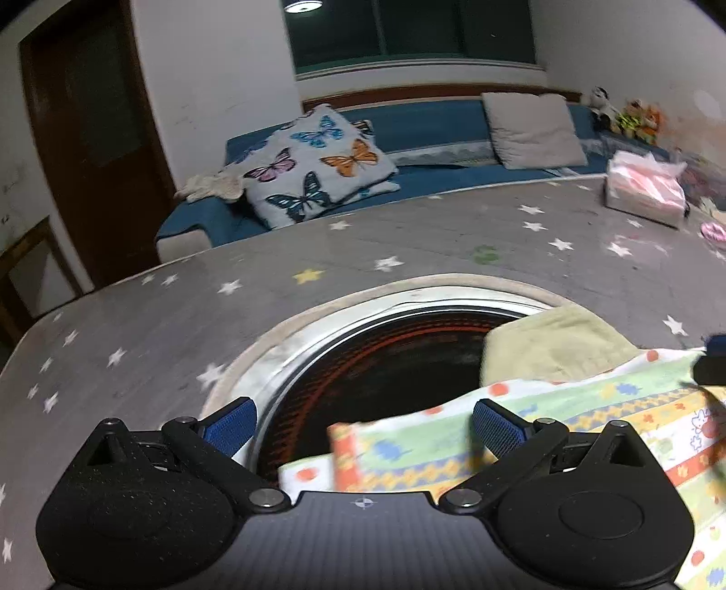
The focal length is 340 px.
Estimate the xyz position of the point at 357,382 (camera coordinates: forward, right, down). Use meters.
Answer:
(0.206, -0.004, 0.040)

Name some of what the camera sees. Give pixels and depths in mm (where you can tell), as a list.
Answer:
- butterfly pillow [318,168]: 1245 mm
- pale yellow cloth [554,350]: 185 mm
- folded garment [567,422]
- blue sofa [431,132]: 1540 mm
- star-patterned table [409,254]: 308 mm

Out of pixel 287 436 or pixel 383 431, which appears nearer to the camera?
pixel 383 431

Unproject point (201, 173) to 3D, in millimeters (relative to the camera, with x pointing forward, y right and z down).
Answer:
(1545, -887, -792)

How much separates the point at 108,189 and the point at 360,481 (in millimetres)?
2263

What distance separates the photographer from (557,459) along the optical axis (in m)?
0.085

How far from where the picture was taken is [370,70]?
5.724 ft

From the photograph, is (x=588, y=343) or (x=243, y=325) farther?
(x=243, y=325)

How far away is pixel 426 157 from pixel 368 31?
1284 mm

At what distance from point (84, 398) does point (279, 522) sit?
11.32 inches

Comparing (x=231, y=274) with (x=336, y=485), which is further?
(x=231, y=274)

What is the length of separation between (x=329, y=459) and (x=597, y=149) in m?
2.433

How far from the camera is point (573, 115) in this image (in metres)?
1.528

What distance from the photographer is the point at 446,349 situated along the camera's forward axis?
215 millimetres

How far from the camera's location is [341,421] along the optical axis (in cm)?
18.6

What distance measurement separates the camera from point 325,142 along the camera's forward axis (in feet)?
4.181

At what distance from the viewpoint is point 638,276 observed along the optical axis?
0.233 meters

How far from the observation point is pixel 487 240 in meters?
0.311
